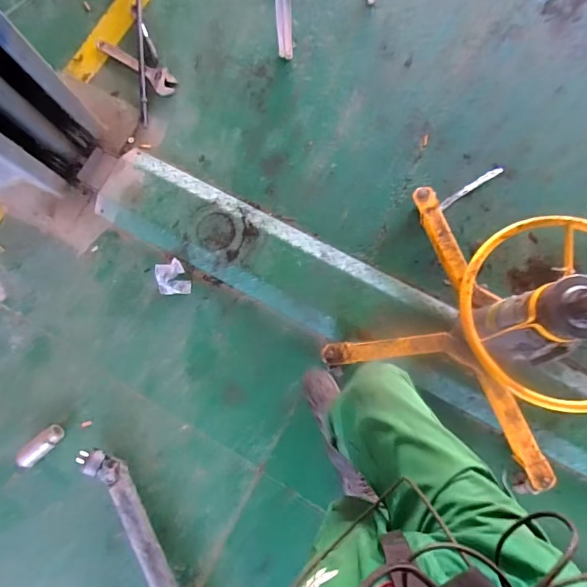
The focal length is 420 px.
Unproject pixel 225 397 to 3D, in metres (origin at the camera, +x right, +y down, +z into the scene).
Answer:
(-0.214, 0.327, 1.308)

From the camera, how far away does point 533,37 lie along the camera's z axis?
1396 mm

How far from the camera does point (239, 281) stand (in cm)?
133.2

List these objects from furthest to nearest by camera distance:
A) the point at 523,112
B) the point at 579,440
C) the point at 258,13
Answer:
the point at 258,13, the point at 523,112, the point at 579,440

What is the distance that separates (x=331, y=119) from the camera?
55.38 inches

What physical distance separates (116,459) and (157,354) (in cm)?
32.8

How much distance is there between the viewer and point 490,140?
134.5 centimetres

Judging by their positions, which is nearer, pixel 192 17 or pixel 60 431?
pixel 60 431

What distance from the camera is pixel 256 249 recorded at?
1.32 m

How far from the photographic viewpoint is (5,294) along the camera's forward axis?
1.37m

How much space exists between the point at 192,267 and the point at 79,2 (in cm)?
111.7

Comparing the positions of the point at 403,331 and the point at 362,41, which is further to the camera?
the point at 362,41

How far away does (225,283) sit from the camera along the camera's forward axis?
4.407 feet

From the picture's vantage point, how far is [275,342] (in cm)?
132.3

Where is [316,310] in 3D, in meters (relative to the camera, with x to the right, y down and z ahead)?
(0.071, 0.053, 1.300)

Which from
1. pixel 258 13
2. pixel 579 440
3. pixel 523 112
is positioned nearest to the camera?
pixel 579 440

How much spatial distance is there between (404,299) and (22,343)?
1193mm

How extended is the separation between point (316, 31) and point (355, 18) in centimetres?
14.1

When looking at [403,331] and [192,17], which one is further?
[192,17]

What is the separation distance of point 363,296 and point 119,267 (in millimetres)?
809

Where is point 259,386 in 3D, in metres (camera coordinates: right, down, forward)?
(-0.106, 0.294, 1.312)

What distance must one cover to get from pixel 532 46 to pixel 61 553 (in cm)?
218.3

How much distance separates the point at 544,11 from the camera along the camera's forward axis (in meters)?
1.39
